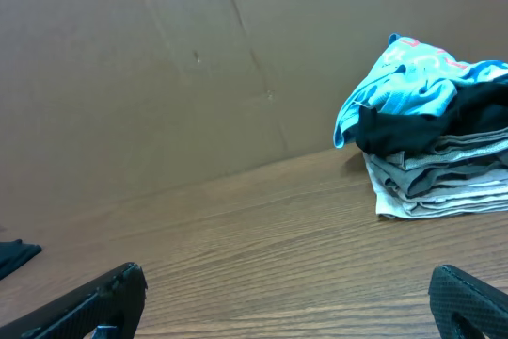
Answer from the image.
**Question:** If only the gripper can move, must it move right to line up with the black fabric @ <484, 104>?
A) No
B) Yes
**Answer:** B

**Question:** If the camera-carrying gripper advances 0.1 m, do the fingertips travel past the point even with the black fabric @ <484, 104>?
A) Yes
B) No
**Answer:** B

